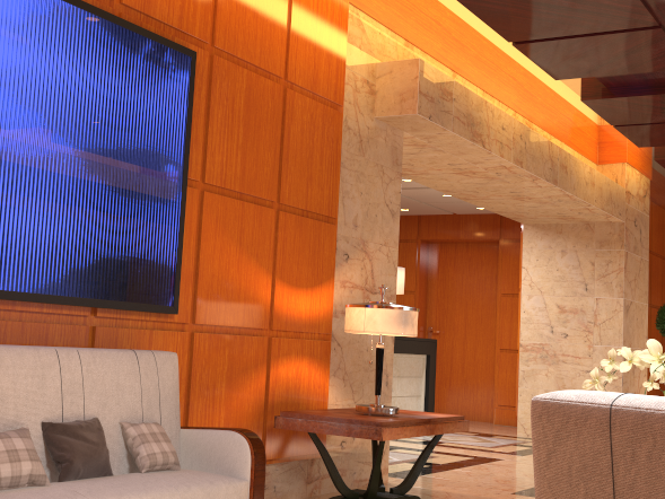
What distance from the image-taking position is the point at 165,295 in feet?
17.2

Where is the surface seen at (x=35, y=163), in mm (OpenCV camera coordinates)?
(-1343, -390, 4445)

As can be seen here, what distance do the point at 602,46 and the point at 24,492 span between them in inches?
210

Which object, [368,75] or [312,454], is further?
[368,75]

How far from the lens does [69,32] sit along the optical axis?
4.63 metres

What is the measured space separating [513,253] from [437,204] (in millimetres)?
1912

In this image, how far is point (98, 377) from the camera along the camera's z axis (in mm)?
4486

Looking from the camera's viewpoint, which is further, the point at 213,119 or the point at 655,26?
the point at 655,26

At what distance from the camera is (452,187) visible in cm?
1069

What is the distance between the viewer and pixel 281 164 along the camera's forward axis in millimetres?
6363

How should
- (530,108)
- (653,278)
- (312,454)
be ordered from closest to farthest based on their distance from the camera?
(312,454) < (530,108) < (653,278)

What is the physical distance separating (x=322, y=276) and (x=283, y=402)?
0.93m

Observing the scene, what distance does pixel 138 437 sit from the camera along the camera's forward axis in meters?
4.52

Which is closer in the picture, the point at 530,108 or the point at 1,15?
the point at 1,15

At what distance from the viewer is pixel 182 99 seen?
5.37m

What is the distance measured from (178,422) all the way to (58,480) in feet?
3.23

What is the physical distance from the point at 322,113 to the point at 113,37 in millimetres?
2163

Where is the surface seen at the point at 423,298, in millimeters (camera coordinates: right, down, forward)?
(1406, 755, 15630)

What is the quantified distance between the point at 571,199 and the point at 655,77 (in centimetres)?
276

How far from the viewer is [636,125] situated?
9.82m

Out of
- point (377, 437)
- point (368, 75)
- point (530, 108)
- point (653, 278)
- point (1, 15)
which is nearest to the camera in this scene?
point (1, 15)

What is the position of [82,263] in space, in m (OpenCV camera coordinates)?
(-1.19, 0.07, 4.71)

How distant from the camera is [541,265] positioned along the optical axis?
13170mm
